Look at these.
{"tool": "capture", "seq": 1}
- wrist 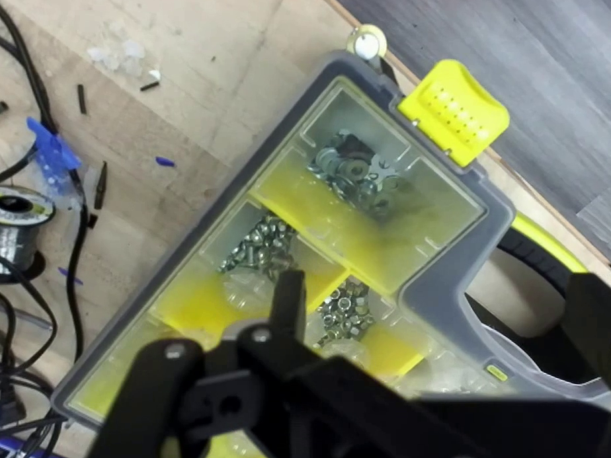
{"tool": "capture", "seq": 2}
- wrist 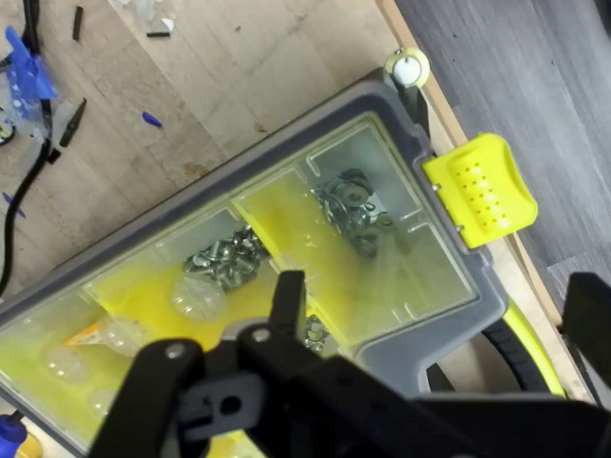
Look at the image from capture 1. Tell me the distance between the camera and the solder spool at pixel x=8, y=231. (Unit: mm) roughly 347 mm
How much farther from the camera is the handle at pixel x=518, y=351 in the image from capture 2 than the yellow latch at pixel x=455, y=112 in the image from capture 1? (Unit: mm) 62 mm
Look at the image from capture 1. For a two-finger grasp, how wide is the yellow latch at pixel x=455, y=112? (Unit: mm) roughly 47 mm
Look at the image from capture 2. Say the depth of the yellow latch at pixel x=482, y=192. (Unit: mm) roughly 212 mm
